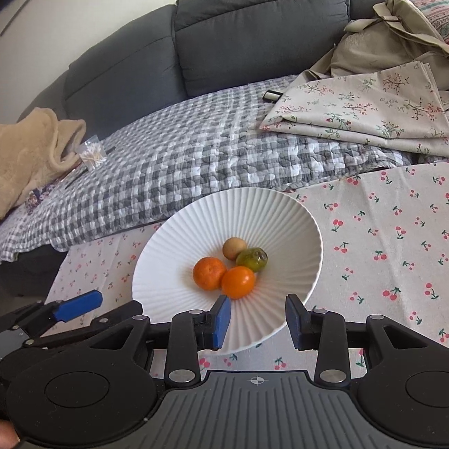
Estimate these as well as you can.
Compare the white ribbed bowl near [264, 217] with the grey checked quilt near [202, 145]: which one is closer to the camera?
the white ribbed bowl
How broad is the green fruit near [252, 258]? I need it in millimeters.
approx. 31 mm
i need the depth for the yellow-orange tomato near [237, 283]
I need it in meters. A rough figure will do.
approx. 0.26 m
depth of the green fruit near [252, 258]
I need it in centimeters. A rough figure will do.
approx. 27 cm
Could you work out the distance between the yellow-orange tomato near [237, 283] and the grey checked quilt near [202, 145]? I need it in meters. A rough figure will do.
approx. 0.28 m
